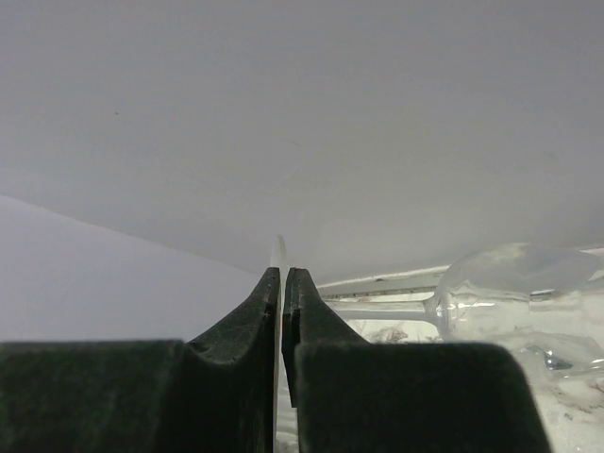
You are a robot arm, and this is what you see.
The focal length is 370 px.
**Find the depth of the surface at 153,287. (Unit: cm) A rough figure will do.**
Around 89cm

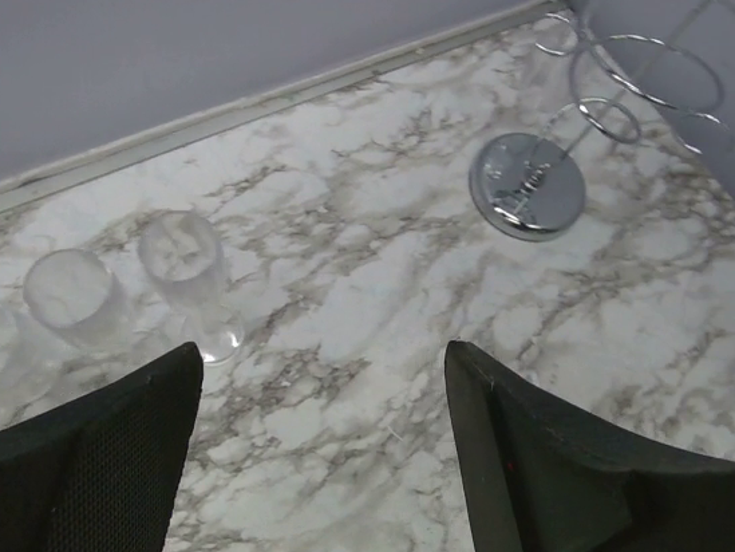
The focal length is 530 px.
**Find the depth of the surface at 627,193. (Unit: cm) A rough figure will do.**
Around 70cm

